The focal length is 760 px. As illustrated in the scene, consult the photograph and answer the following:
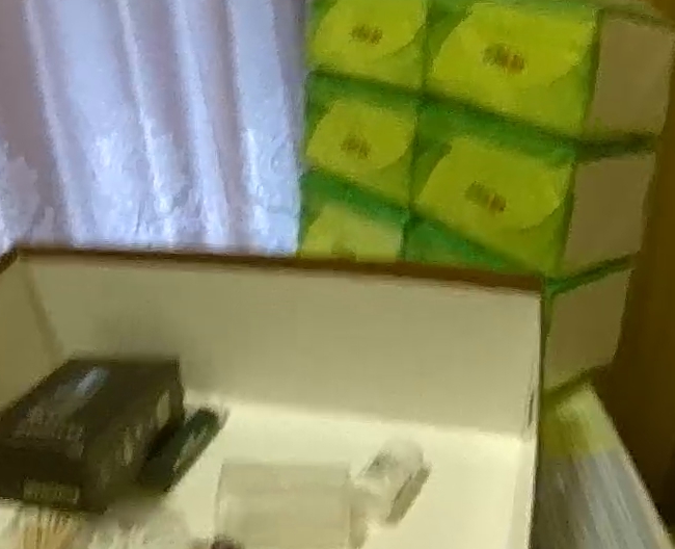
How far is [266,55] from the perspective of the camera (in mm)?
1393

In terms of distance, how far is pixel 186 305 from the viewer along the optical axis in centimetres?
48.3

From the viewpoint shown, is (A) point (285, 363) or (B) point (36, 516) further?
(A) point (285, 363)

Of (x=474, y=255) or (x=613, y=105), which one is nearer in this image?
(x=613, y=105)

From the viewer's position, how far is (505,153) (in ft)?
1.553

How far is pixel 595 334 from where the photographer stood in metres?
0.509

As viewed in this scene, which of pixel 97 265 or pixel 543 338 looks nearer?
pixel 543 338

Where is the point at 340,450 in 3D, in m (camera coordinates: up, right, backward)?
(-0.108, 0.003, -0.475)

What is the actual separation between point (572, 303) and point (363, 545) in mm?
200

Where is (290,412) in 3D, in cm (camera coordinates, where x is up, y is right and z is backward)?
(-9.0, -3.1, -50.6)

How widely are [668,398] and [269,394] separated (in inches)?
21.64

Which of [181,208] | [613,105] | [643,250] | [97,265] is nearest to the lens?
[613,105]

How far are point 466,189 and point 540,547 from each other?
228 millimetres

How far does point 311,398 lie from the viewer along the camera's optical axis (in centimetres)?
49.9

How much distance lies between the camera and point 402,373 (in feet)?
1.548

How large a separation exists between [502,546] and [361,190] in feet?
0.949

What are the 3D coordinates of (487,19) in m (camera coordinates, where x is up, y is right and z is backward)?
(0.160, 0.098, -0.465)

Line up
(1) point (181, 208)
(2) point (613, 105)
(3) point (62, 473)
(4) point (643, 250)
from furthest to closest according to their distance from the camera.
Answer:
(1) point (181, 208)
(4) point (643, 250)
(2) point (613, 105)
(3) point (62, 473)

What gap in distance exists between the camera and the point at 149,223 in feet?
5.036

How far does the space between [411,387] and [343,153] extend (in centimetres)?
20.7

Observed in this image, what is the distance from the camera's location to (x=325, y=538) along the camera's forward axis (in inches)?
15.98

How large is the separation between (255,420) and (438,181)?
0.202 metres

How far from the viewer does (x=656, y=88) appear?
0.457m
